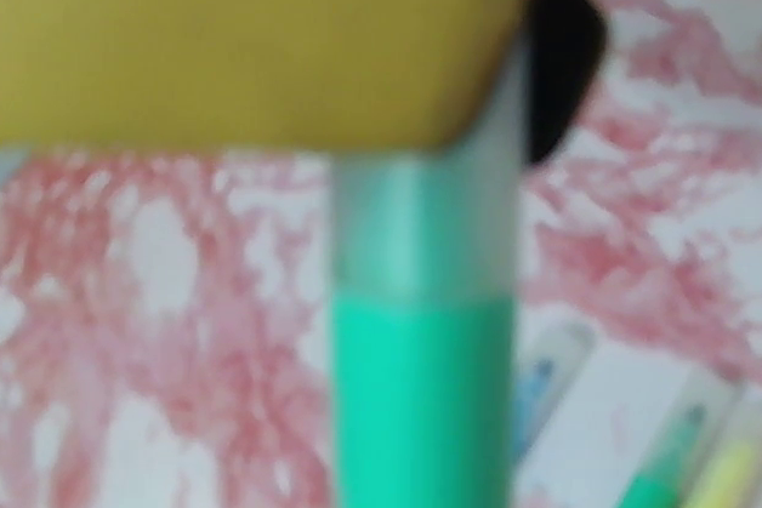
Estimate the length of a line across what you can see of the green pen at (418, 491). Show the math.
Physical size ≈ 1.3 cm
Endpoints: (337, 488), (508, 495)
Apparent size = √((508 − 337)² + (495 − 488)²) = 171 px
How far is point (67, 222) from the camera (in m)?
0.435
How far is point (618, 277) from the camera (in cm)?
27.0
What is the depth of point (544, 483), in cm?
24.3
